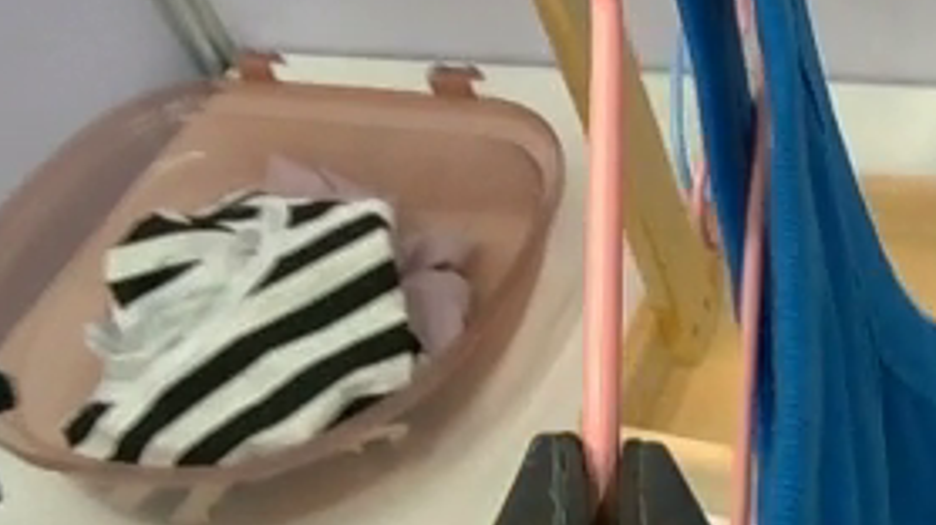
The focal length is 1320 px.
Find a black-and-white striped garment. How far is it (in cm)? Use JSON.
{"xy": [254, 328], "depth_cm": 79.0}
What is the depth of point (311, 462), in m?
0.728
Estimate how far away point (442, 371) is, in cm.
74.9
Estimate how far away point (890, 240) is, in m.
0.850
